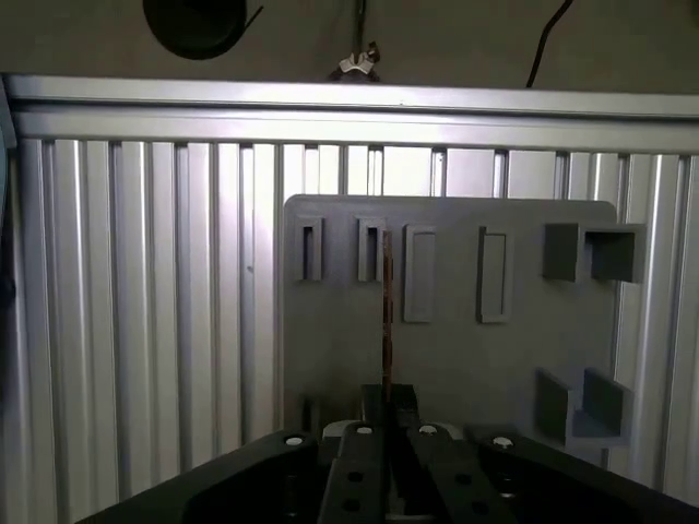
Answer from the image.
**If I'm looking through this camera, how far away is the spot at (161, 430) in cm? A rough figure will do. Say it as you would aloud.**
twenty-eight centimetres

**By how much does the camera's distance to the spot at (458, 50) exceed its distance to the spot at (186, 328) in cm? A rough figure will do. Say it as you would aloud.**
seventy-eight centimetres

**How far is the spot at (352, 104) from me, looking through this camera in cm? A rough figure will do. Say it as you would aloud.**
twenty-six centimetres

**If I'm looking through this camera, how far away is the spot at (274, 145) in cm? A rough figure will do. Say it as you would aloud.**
twenty-six centimetres

